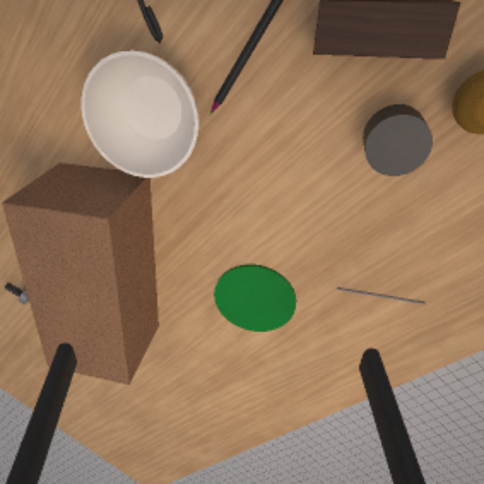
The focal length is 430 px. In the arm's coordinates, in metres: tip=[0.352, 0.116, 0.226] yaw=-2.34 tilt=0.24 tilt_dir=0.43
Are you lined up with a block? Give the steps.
Block: at (385, 28)
Going straight down, the gripper lands at: (298, 98)
Error right in the picture ≈ 0.050 m
Error up in the picture ≈ 0.054 m
Picture right, in the arm's axes = (cos(yaw), sin(yaw)) = (cos(-2.34), sin(-2.34)) = (-0.696, -0.718)
Picture up, in the arm's axes = (-sin(yaw), cos(yaw)) = (0.718, -0.696)
Move = error right × picture right + error up × picture up = 0.050 × (-0.696, -0.718) + 0.054 × (0.718, -0.696) = (0.004, -0.073) m
Goal = tip + move = (0.352, 0.116) + (0.004, -0.073) = (0.356, 0.043) m
Length of the move = √(0.004² + (-0.073)²) = 0.073 m
Lined up (within 0.02 m)? 0.073 ≥ 0.02, so no
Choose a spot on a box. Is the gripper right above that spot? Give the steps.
Box: at (89, 265)
Going straight down, the gripper lands at: (298, 98)
Error right in the picture ≈ -0.157 m
Error up in the picture ≈ -0.127 m
Picture right, in the arm's axes = (cos(yaw), sin(yaw)) = (cos(-2.34), sin(-2.34)) = (-0.696, -0.718)
Picture up, in the arm's axes = (-sin(yaw), cos(yaw)) = (0.718, -0.696)
Move = error right × picture right + error up × picture up = -0.157 × (-0.696, -0.718) + (-0.127) × (0.718, -0.696) = (0.018, 0.201) m
Goal = tip + move = (0.352, 0.116) + (0.018, 0.201) = (0.370, 0.317) m
Length of the move = √(0.018² + 0.201²) = 0.202 m
Lined up (within 0.02 m)? 0.202 ≥ 0.02, so no
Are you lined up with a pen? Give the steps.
Pen: at (259, 31)
Going straight down, the gripper lands at: (298, 98)
Error right in the picture ≈ -0.035 m
Error up in the picture ≈ 0.047 m
Picture right, in the arm's axes = (cos(yaw), sin(yaw)) = (cos(-2.34), sin(-2.34)) = (-0.696, -0.718)
Picture up, in the arm's axes = (-sin(yaw), cos(yaw)) = (0.718, -0.696)
Move = error right × picture right + error up × picture up = -0.035 × (-0.696, -0.718) + 0.047 × (0.718, -0.696) = (0.058, -0.008) m
Goal = tip + move = (0.352, 0.116) + (0.058, -0.008) = (0.410, 0.108) m
Length of the move = √(0.058² + (-0.008)²) = 0.059 m
Lined up (within 0.02 m)? 0.059 ≥ 0.02, so no
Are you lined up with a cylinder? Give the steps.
Cylinder: at (397, 141)
Going straight down, the gripper lands at: (298, 98)
Error right in the picture ≈ 0.076 m
Error up in the picture ≈ -0.018 m
Picture right, in the arm's axes = (cos(yaw), sin(yaw)) = (cos(-2.34), sin(-2.34)) = (-0.696, -0.718)
Picture up, in the arm's axes = (-sin(yaw), cos(yaw)) = (0.718, -0.696)
Move = error right × picture right + error up × picture up = 0.076 × (-0.696, -0.718) + (-0.018) × (0.718, -0.696) = (-0.066, -0.042) m
Goal = tip + move = (0.352, 0.116) + (-0.066, -0.042) = (0.286, 0.074) m
Length of the move = √((-0.066)² + (-0.042)²) = 0.078 m
Lined up (within 0.02 m)? 0.078 ≥ 0.02, so no
